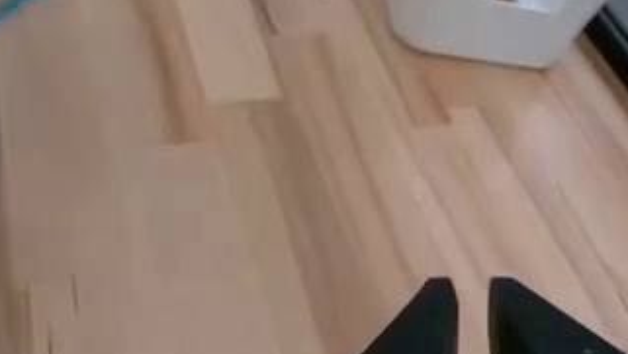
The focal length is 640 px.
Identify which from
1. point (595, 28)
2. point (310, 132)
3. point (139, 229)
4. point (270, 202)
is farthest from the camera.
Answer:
point (595, 28)

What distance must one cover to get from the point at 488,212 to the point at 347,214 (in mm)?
79

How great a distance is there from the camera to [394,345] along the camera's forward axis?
77 millimetres

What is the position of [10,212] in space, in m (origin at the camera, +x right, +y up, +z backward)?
(-0.125, -0.015, -0.290)

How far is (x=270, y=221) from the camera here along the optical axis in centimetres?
30.9

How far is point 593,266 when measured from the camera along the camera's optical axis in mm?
326

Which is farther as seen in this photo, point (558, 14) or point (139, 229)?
point (558, 14)

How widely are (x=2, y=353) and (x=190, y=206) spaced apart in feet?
0.308

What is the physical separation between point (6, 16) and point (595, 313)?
1.123ft

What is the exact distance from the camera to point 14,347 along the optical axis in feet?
0.839

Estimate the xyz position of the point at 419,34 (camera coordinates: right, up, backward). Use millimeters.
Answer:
(68, 90, -398)

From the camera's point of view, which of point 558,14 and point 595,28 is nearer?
point 558,14

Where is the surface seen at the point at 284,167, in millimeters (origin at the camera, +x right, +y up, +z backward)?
(-13, 5, -330)

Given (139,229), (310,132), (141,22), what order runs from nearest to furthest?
(139,229) < (310,132) < (141,22)

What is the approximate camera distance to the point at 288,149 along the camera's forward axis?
338mm

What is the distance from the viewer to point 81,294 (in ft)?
0.895

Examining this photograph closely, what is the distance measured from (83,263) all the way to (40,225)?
26mm

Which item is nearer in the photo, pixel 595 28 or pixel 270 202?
pixel 270 202

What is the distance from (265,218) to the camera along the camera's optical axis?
1.018 ft

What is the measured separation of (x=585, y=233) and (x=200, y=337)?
214 mm

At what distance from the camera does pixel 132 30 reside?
370 millimetres

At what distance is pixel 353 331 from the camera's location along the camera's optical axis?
28.1cm

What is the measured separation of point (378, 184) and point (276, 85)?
84 mm
